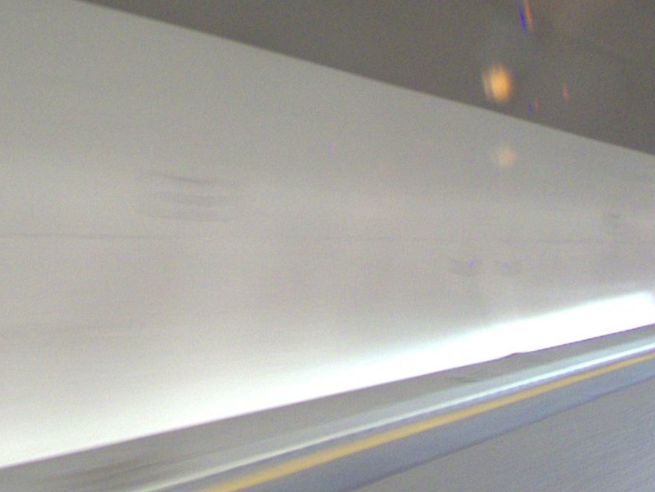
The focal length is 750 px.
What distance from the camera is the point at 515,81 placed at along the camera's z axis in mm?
10036

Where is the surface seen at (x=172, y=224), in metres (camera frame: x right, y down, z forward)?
(-1.23, -0.16, 5.82)

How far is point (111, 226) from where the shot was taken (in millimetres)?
5336

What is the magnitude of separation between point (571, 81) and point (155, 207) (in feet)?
24.4

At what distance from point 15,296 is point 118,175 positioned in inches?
48.7

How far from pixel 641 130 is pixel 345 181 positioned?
8.17 metres

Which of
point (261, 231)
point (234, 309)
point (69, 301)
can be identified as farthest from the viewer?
point (261, 231)

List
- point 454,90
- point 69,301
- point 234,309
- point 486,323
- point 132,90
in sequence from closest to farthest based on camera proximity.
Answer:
point 69,301 < point 132,90 < point 234,309 < point 454,90 < point 486,323

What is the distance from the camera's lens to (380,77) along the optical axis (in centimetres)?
781

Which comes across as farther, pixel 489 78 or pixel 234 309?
pixel 489 78

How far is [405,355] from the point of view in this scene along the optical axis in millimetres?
8021

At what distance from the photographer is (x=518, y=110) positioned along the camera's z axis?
10322mm

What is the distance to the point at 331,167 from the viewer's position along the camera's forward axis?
7420mm

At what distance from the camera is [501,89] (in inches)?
384

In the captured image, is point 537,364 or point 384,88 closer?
point 384,88

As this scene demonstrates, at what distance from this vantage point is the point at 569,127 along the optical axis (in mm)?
11638

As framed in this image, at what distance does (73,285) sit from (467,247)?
5.75m

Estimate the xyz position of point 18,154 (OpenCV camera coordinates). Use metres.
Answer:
(-2.05, -0.59, 4.70)

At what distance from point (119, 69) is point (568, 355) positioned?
23.0 feet

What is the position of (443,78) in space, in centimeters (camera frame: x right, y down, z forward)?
(124, -178, 868)

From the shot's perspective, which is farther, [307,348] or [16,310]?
[307,348]

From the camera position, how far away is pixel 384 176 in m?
8.18

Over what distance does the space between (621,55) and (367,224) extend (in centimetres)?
596
